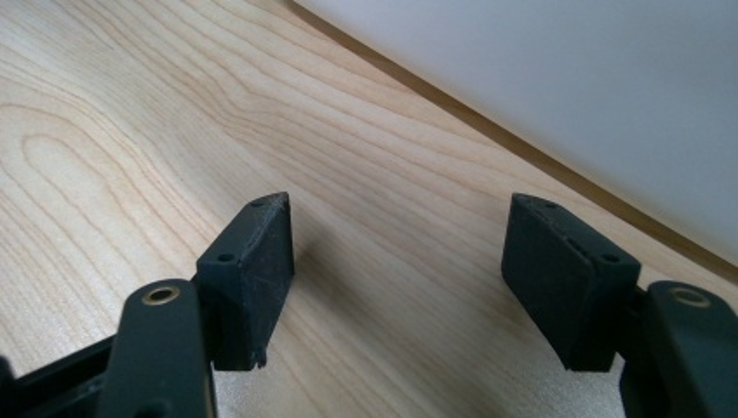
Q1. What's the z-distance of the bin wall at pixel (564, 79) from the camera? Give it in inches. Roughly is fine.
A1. 4 in

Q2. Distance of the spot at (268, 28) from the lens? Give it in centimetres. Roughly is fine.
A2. 16 cm

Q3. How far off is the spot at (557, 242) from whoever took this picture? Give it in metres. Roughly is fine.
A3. 0.07 m

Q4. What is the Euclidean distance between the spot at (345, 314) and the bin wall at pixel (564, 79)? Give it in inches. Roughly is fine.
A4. 3 in

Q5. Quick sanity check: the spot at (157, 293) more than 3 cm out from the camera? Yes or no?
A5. Yes

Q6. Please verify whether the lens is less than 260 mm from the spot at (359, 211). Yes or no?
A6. Yes

